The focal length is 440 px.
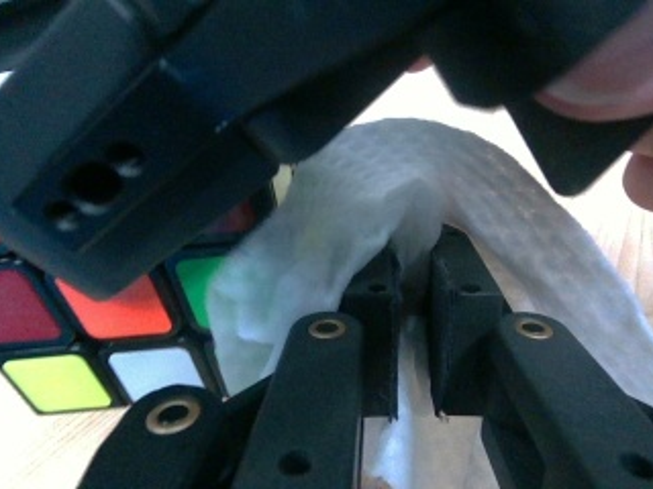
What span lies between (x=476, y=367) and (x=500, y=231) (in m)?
0.04

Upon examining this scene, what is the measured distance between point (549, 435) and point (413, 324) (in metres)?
0.05

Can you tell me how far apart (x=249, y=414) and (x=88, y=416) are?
12.2 cm

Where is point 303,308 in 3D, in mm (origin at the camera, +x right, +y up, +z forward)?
(-5, -14, 98)

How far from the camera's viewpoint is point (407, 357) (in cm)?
10.4

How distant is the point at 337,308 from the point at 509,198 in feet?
0.17

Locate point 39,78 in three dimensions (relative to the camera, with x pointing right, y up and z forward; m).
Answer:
(-0.022, 0.013, 0.035)

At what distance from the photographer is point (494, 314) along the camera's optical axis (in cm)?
8.4

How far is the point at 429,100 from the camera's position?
11.29 inches

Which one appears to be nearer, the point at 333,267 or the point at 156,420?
the point at 156,420

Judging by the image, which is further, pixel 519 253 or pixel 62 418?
pixel 62 418

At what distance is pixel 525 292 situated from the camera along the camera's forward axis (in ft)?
0.36

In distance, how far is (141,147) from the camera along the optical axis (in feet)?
0.12

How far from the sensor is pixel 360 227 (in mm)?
102

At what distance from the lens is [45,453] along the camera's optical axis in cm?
16.0

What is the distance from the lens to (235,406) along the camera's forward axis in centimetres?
7.5

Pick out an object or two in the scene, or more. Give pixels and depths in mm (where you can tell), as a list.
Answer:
- white wet wipe [339,235]
- cube [54,314]: 63 mm

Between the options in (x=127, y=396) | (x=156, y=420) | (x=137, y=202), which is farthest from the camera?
(x=127, y=396)
